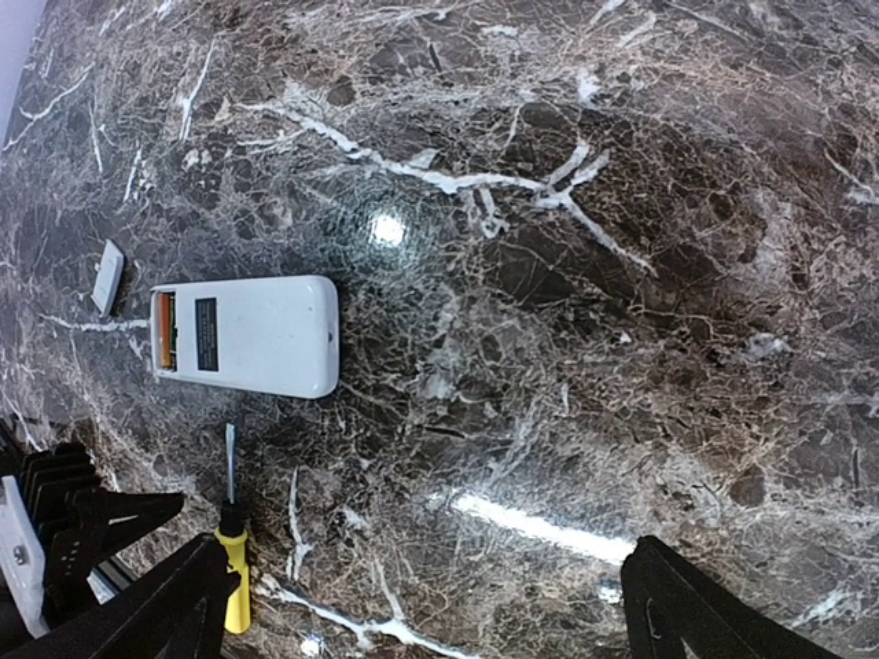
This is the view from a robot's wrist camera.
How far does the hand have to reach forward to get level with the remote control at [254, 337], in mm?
124 millimetres
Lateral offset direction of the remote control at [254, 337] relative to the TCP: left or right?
left
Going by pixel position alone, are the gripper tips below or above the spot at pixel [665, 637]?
above
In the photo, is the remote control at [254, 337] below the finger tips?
no
